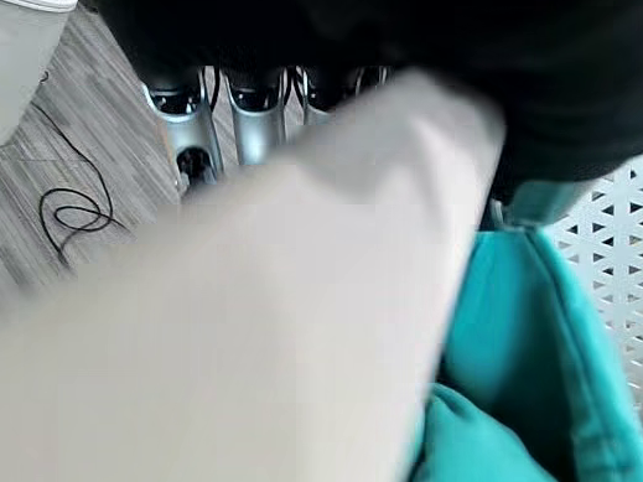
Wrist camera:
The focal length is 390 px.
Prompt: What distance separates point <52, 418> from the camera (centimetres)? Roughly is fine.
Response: 4 centimetres

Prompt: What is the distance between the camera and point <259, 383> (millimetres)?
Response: 44 millimetres

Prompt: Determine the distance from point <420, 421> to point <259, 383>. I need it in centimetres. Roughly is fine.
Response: 6 centimetres

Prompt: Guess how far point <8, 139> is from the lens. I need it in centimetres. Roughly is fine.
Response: 85 centimetres

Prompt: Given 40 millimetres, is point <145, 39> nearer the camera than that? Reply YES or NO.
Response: NO

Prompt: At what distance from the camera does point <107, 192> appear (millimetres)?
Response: 945 millimetres

